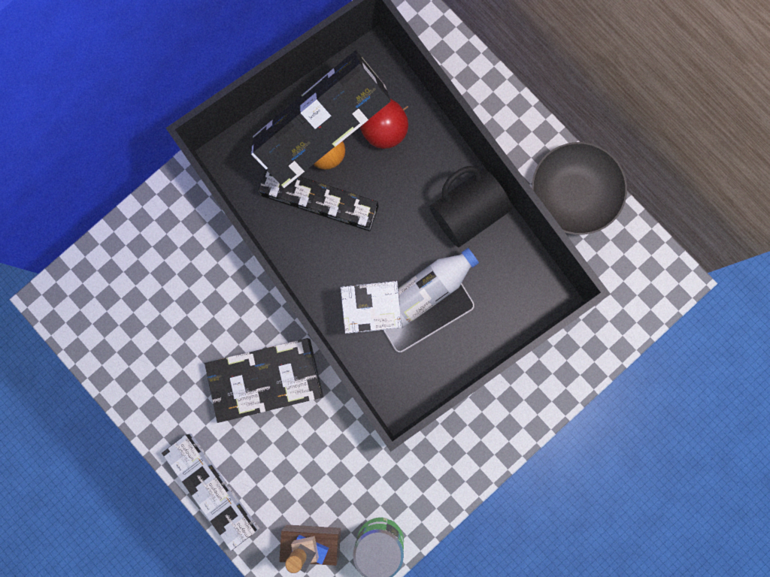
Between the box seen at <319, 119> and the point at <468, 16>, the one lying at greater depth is the point at <468, 16>.
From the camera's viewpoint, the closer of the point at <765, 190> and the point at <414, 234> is the point at <765, 190>.
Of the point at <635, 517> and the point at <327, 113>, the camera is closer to the point at <327, 113>.
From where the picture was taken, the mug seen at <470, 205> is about 1.24 meters away.
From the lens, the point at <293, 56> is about 1.27 meters away.
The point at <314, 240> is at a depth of 1.33 meters.
